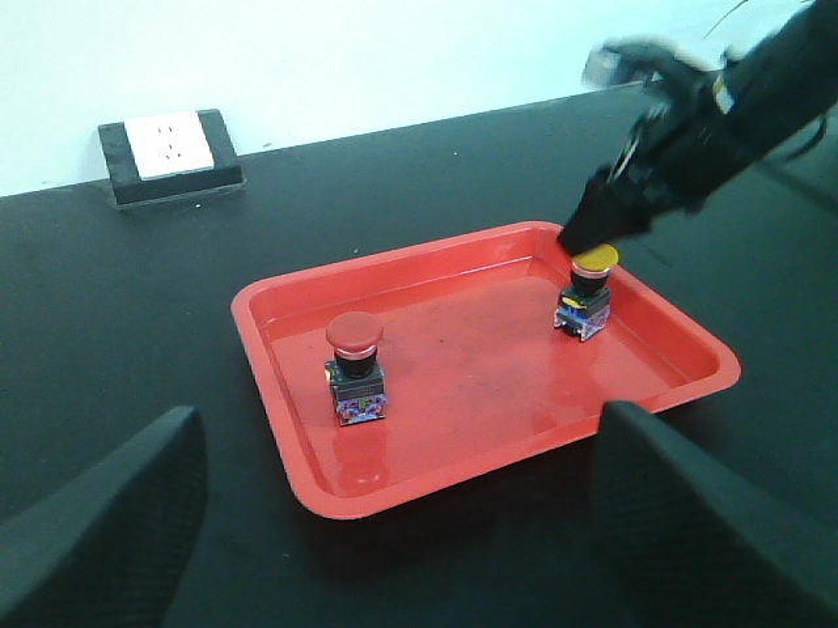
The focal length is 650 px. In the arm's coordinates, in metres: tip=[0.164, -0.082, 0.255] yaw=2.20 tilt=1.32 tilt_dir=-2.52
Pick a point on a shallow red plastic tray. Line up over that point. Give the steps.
Shallow red plastic tray: at (490, 389)
Going straight down, the gripper lands: below the image
Error right in the image: about 0.071 m
Error up in the image: about 0.269 m
Image right, in the arm's axes = (cos(yaw), sin(yaw)) = (cos(2.20), sin(2.20)) = (-0.589, 0.808)
Image up, in the arm's axes = (-sin(yaw), cos(yaw)) = (-0.808, -0.589)
Move = error right * image right + error up * image up = 0.071 * (-0.589, 0.808) + 0.269 * (-0.808, -0.589) = (-0.259, -0.101) m
Target = tip + move = (0.164, -0.082) + (-0.259, -0.101) = (-0.095, -0.183) m
Length of the move = sqrt((-0.259)^2 + (-0.101)^2) = 0.278 m
Lined up before the move (within 0.02 m)? 0.278 >= 0.02, so no
